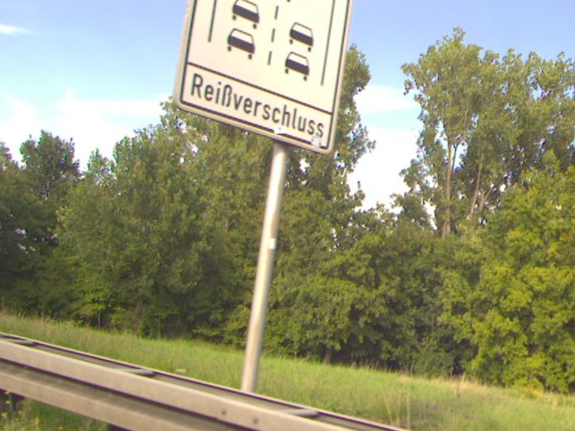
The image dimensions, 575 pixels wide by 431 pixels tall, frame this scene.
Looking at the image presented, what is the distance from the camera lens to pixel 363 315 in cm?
4640

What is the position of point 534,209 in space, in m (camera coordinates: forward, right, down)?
(43.78, 14.45, -0.45)

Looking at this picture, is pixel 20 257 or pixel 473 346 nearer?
pixel 473 346

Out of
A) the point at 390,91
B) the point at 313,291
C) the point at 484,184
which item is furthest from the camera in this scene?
the point at 484,184

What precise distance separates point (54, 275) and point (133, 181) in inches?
385

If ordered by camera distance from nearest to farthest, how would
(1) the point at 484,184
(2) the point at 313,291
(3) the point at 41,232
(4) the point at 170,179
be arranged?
(2) the point at 313,291, (4) the point at 170,179, (3) the point at 41,232, (1) the point at 484,184

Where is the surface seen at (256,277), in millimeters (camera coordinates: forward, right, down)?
(55952, -2116, 4260)

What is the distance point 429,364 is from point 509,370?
7.27m

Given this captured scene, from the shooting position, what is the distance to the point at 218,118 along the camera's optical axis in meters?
5.44

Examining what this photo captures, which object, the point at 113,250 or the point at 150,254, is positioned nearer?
the point at 150,254

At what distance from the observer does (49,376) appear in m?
5.01

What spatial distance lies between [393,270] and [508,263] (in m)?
7.78

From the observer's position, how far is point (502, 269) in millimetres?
42206

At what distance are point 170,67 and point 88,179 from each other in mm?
49719

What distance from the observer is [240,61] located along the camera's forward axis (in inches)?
215

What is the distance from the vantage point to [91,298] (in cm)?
5367

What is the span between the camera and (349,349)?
49393 mm

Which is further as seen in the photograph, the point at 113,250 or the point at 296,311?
the point at 113,250

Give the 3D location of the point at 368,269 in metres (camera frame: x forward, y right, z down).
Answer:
(46.01, 4.92, 3.08)

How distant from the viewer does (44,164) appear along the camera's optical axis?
2500 inches

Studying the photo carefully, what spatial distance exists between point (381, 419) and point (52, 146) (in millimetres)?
59268

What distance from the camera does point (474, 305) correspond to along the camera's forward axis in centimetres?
4508

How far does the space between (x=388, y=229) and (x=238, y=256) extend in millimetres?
12434
